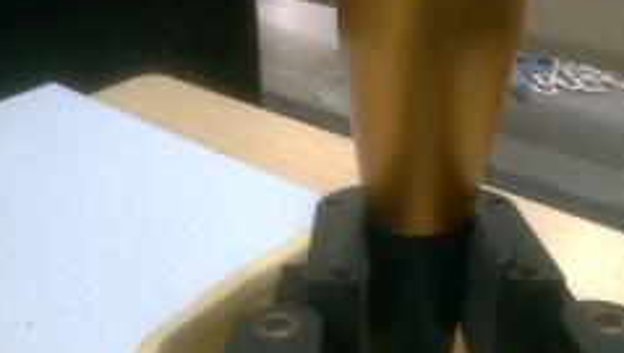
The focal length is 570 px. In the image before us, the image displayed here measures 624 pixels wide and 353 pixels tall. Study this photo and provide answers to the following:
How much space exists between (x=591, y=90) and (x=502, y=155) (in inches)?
23.91

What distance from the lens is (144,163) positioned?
393 mm

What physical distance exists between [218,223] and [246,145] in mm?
119

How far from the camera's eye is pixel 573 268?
0.314m

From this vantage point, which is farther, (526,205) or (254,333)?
(526,205)

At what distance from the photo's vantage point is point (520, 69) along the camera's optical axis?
2.130 metres

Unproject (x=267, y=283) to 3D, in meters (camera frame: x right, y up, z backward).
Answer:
(-0.009, -0.023, -0.124)

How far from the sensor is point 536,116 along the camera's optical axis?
182.7 centimetres

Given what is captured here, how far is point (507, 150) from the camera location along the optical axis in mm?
1667

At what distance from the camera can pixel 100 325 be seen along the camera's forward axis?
0.270 meters

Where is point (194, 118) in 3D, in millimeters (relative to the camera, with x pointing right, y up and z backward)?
(-96, 47, -481)

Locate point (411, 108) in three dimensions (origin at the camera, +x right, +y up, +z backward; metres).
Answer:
(0.011, 0.007, -0.063)

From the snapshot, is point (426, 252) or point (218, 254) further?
point (218, 254)

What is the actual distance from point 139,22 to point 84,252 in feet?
3.679

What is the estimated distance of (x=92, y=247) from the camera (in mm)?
319

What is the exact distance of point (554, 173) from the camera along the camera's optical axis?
156.4cm

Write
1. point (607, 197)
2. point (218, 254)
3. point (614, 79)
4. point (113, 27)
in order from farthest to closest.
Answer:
point (614, 79), point (607, 197), point (113, 27), point (218, 254)

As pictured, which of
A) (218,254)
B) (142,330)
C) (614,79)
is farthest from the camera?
(614,79)

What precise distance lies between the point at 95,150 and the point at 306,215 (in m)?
0.167

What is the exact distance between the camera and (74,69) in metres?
1.235

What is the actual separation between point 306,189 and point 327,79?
1829mm

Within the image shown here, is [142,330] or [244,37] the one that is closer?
[142,330]

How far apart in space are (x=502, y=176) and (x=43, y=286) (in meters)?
1.433
